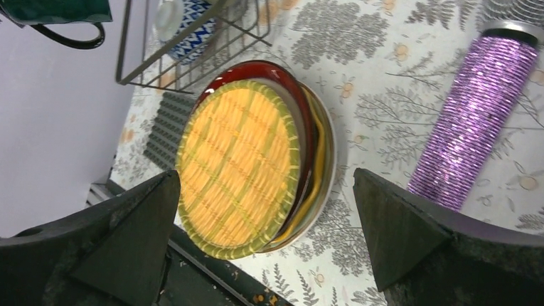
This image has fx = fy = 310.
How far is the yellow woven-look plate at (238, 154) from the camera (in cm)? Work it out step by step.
True size ≈ 17.2 cm
Edge pixels: (234, 82), (242, 256)
Size in pixels = √((242 − 234)² + (256 − 82)²) = 174 px
Depth = focal length × true size / size in pixels = 310 × 17.2 / 174 = 30.6 cm
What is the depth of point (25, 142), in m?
0.635
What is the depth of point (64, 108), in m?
0.675
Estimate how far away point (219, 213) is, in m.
0.319
